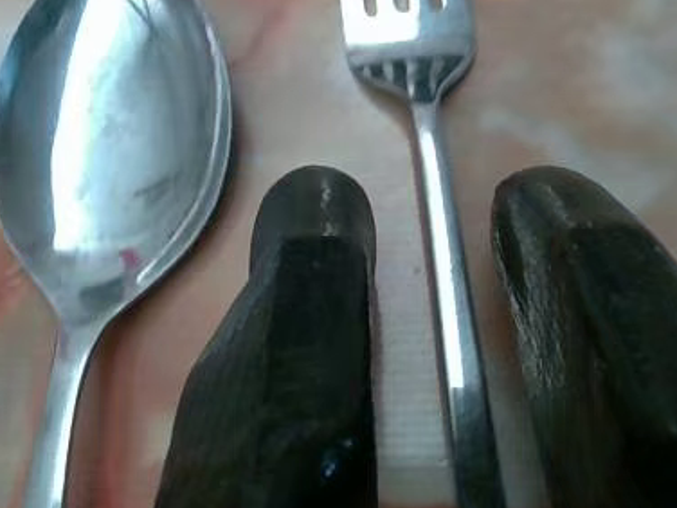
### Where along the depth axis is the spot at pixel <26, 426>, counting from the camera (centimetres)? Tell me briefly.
The depth of the spot at pixel <26, 426> is 10.3 cm.

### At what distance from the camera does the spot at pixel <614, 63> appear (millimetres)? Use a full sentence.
The spot at pixel <614, 63> lies at roughly 117 mm from the camera.

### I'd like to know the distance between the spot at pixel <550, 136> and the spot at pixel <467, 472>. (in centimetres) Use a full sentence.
Measured in 3D, the distance from the spot at pixel <550, 136> to the spot at pixel <467, 472> is 5.3 cm.

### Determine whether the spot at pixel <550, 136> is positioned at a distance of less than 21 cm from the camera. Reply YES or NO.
YES

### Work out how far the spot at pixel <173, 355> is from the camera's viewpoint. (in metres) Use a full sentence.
Relative to the camera, the spot at pixel <173, 355> sits at a depth of 0.102 m.

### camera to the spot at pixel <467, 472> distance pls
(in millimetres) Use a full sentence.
From where the picture was taken, the spot at pixel <467, 472> is about 86 mm away.

